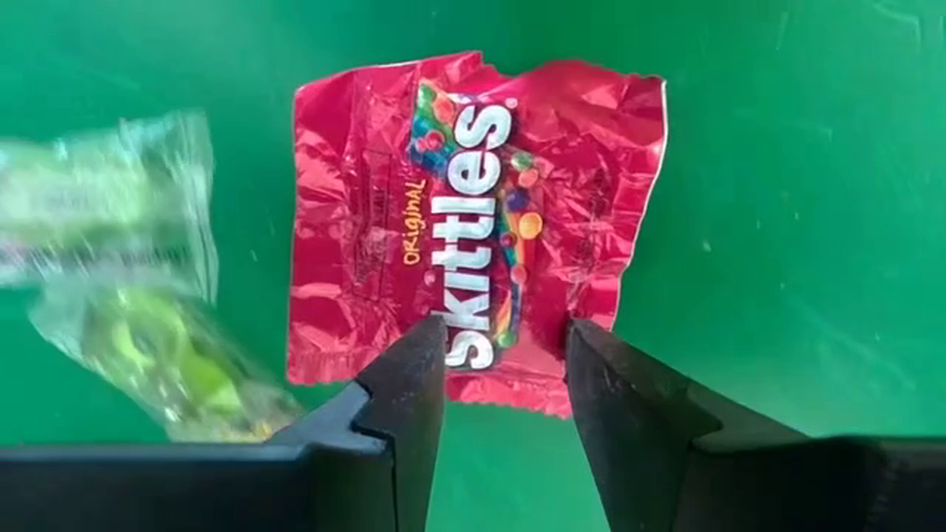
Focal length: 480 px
The gap from the gripper tips to the red candy wrapper seen at [478, 170] is around 4.0 cm.
